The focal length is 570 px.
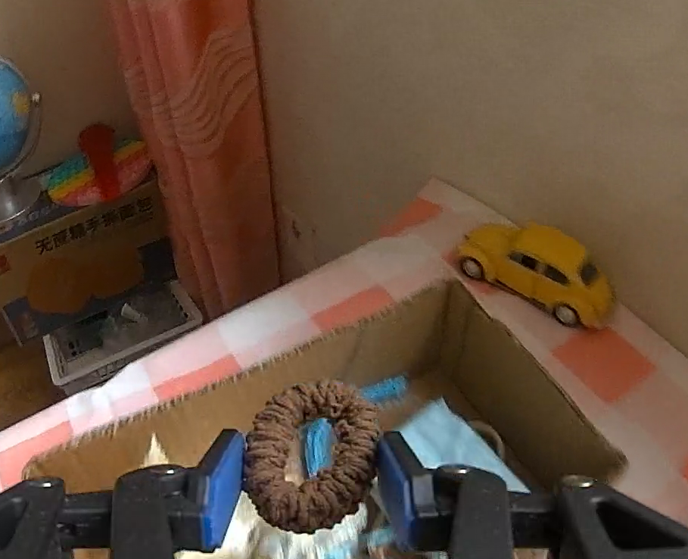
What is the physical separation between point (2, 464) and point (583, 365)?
363 millimetres

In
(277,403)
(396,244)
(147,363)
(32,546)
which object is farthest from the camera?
(396,244)

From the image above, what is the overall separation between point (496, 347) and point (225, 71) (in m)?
0.557

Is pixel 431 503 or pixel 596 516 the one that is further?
pixel 431 503

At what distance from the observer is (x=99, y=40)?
36.14 inches

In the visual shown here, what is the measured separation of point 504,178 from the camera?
43.7cm

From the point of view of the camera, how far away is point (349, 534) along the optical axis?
209 mm

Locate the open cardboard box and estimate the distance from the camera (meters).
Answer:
(516, 377), 0.262 meters

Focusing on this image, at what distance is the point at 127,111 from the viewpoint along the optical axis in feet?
3.355

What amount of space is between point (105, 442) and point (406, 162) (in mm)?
405

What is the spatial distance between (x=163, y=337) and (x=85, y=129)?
44.0cm

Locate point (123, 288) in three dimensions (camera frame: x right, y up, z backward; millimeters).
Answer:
(-390, -13, -950)

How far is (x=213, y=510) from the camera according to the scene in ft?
0.328

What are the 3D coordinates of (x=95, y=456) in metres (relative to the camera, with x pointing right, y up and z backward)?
(-0.108, -0.077, -0.222)

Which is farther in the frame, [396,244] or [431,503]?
[396,244]

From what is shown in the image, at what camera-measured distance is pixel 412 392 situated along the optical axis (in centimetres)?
30.8

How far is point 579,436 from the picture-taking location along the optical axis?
0.230 m

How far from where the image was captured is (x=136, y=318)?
975mm
